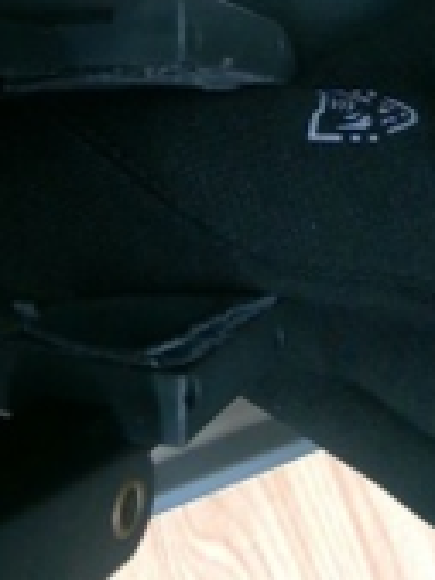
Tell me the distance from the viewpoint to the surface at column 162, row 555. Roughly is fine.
28 centimeters.
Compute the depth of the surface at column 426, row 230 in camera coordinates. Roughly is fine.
8 centimeters.
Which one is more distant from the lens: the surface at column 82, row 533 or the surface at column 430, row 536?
The surface at column 430, row 536.
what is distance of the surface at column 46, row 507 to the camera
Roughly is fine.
7 centimeters.
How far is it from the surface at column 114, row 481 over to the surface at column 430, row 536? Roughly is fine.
24 centimeters.
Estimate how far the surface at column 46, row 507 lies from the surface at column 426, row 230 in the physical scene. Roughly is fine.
5 centimeters.
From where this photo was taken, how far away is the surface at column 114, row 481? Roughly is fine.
8 centimeters.
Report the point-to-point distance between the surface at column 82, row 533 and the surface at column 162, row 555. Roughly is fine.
21 centimeters.
